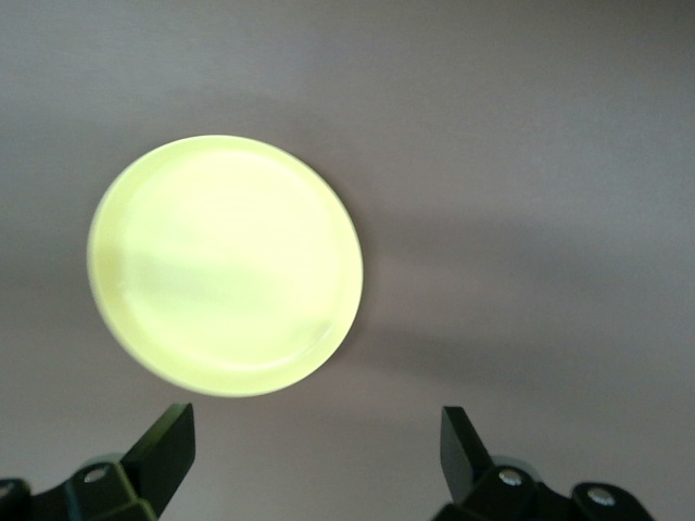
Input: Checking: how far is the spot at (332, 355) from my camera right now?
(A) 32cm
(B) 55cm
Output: A
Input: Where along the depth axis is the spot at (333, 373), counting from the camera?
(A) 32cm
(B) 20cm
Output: A
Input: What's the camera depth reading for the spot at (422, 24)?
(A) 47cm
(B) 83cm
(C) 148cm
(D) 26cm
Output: D
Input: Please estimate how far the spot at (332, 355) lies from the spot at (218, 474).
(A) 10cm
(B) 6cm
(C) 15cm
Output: C
